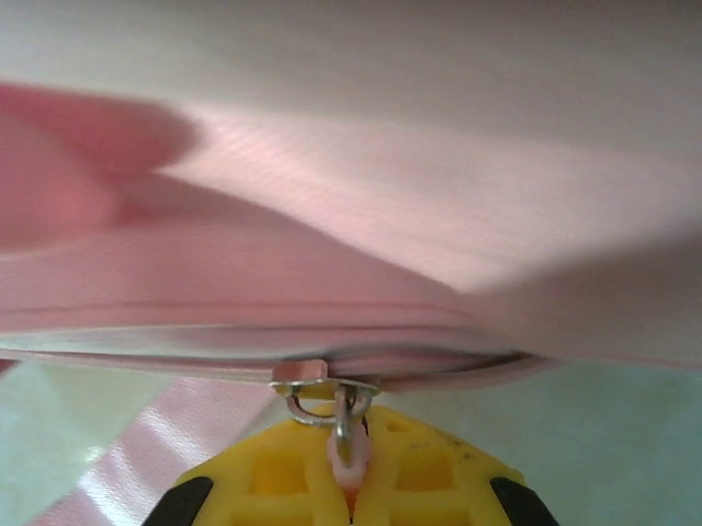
Q: How far is the point at (448, 452) from me, looking through this camera in centimeters?
A: From where the picture was taken, the point at (448, 452) is about 7.1 cm away.
Q: The point at (246, 462) and the point at (329, 427): distance in centimeters?
A: Between the point at (246, 462) and the point at (329, 427), the distance is 1.8 cm.
Q: I wonder if the point at (61, 336) is further away from the camera than the point at (329, 464). (yes/no)
A: yes
Q: distance from the point at (61, 336) to the point at (27, 264) in centimeters?
A: Going straight from the point at (61, 336) to the point at (27, 264) covers 2.1 cm.
